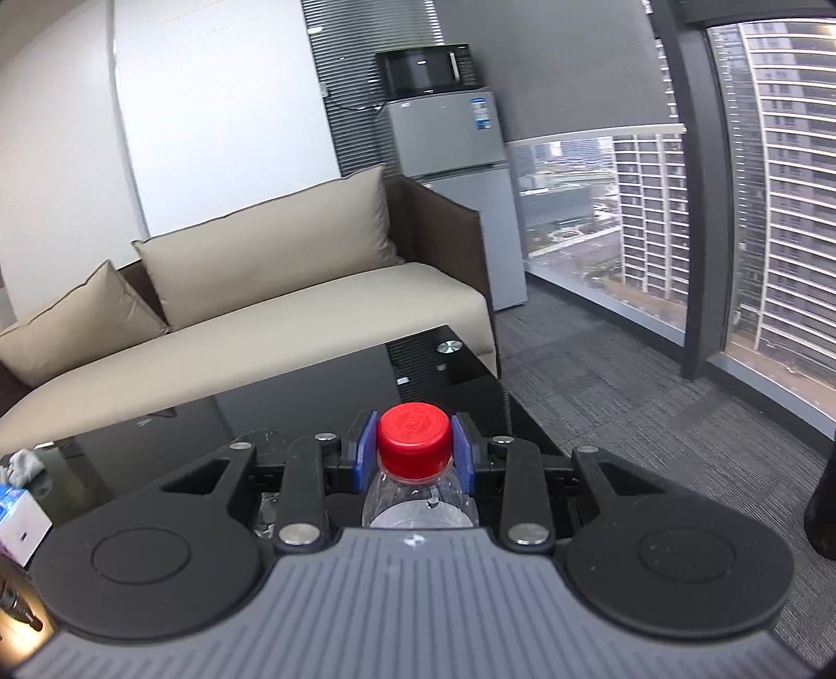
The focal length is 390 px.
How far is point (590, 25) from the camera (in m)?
0.823
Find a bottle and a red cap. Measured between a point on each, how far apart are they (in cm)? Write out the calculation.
Bottle: at (416, 489), depth ≈ 13.0 cm
Red cap: at (413, 432), depth ≈ 12.1 cm
Offset in the image plane ≈ 2.3 cm
Depth offset = 13.0 - 12.1 = 0.9 cm
Distance = sqrt(offset in the image plane^2 + depth offset^2) = sqrt(2.3^2 + 0.9^2) = 2.5 cm
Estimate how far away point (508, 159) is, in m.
1.658
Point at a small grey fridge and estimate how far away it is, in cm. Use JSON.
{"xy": [442, 140], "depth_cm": 150.5}
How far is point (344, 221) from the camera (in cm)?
133.0
